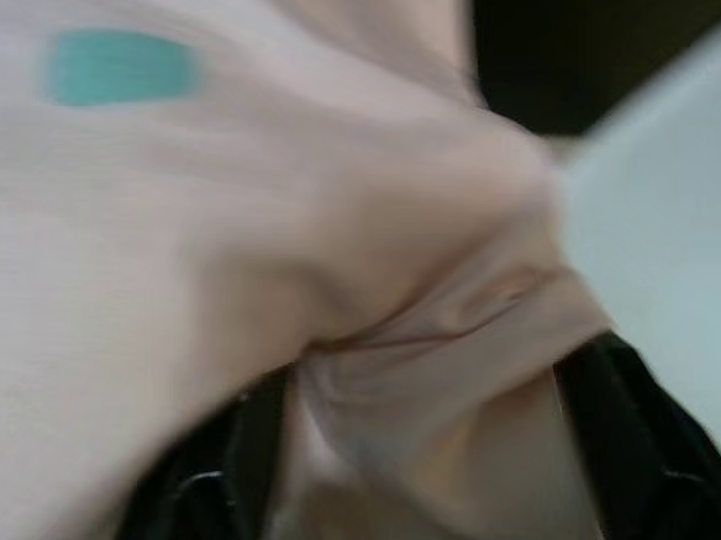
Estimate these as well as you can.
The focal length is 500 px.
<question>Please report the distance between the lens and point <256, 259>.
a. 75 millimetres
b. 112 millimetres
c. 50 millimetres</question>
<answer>a. 75 millimetres</answer>
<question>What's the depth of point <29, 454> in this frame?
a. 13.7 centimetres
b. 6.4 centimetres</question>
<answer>b. 6.4 centimetres</answer>
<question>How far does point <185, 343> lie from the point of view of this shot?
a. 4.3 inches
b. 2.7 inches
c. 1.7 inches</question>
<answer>b. 2.7 inches</answer>
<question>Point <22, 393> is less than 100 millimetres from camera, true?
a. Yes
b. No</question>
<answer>a. Yes</answer>
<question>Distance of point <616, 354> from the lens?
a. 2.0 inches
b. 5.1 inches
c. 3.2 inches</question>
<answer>c. 3.2 inches</answer>
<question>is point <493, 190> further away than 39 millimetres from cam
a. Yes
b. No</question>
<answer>a. Yes</answer>
